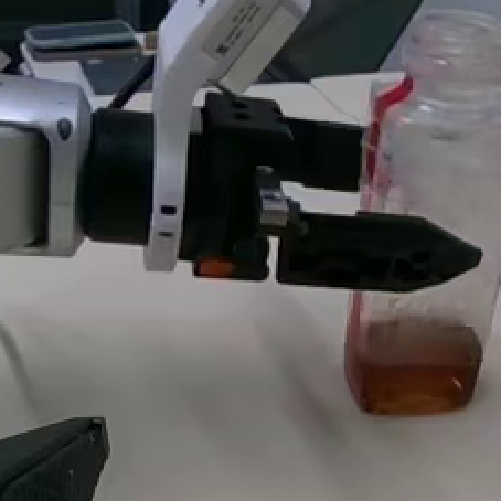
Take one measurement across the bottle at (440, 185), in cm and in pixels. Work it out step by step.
Actual span: about 16.5 cm
Endpoints: (402, 414), (469, 11)
Span in the image = sqrt((469 - 402)^2 + (414 - 11)^2) = 409 px
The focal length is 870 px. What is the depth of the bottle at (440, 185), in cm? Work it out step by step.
Distance from the camera = focal length * actual span / span in the image = 870 * 16.5 / 409 = 35.1 cm
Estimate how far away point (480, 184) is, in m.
0.323
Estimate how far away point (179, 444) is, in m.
0.352
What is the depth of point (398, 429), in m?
0.370
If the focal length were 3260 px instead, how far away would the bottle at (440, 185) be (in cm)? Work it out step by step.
Distance from the camera = focal length * actual span / span in the image = 3260 * 16.5 / 409 = 131.5 cm
